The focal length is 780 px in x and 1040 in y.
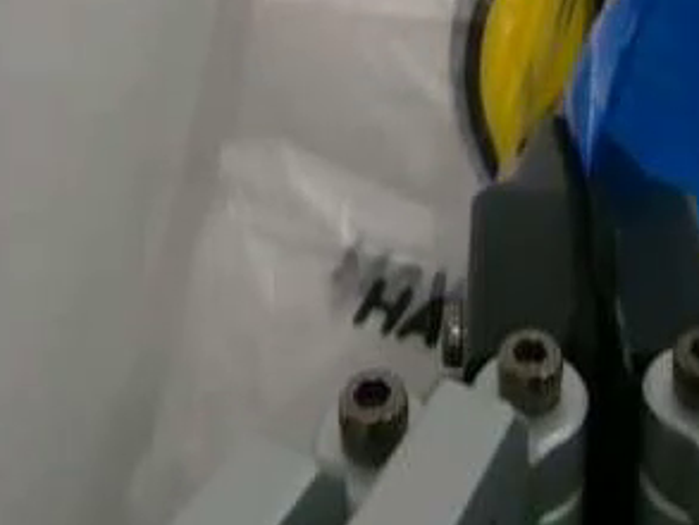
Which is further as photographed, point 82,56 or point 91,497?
point 91,497

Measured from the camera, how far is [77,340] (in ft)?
1.203

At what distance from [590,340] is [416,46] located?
195 millimetres

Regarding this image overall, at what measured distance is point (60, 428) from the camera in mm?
383

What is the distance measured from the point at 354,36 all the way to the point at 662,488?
220 millimetres

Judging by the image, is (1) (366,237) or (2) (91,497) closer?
(1) (366,237)

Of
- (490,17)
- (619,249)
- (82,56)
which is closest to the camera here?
(619,249)

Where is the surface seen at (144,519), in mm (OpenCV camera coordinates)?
(-74, 71, 320)

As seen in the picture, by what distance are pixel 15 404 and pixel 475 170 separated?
221 mm

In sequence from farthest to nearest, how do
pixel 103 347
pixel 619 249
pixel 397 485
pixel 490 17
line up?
pixel 103 347, pixel 490 17, pixel 619 249, pixel 397 485

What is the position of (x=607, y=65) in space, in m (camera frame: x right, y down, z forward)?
(0.043, -0.024, 0.122)

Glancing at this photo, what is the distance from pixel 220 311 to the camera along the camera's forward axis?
30.3 cm

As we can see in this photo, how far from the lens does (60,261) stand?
350mm

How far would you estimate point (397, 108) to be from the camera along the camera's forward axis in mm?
280

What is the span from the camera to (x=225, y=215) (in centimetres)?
30.5

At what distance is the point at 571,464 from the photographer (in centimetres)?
8.3

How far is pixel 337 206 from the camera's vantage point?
29.0cm

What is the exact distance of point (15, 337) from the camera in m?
0.358

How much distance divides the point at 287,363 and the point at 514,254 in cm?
19.7

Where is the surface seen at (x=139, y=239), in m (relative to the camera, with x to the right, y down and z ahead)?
(-0.086, -0.008, 0.355)

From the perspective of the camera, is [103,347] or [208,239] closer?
[208,239]

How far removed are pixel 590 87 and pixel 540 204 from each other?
25 mm

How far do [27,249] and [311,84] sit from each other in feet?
0.434
